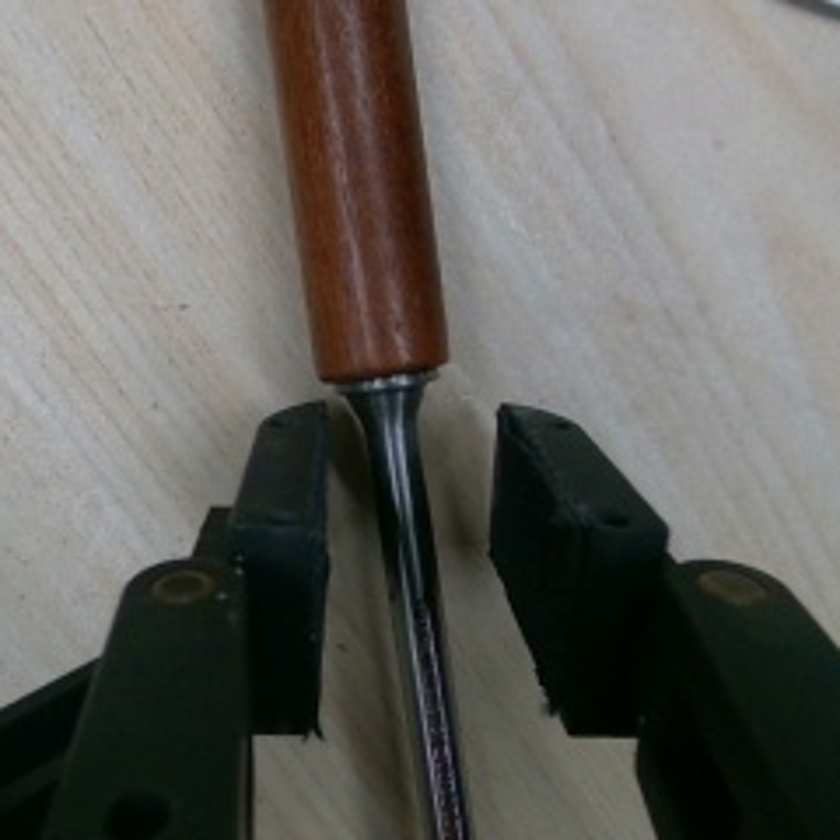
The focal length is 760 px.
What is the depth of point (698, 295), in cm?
11.3
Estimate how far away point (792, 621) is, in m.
0.064
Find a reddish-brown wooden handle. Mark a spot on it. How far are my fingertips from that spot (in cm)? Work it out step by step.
Where the fingertips would meet: at (405, 463), depth ≈ 11.2 cm
Reddish-brown wooden handle: at (337, 40), depth ≈ 7.8 cm
Forward = object depth − fingertip depth = 7.8 − 11.2 = -3.4 cm
Right of the fingertips ≈ -1.0 cm
Down from the fingertips ≈ -4.6 cm
Distance = √(forward² + right² + down²) = √((-3.4)² + (-1.0)² + (-4.6)²) = 5.8 cm
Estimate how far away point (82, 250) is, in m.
0.105
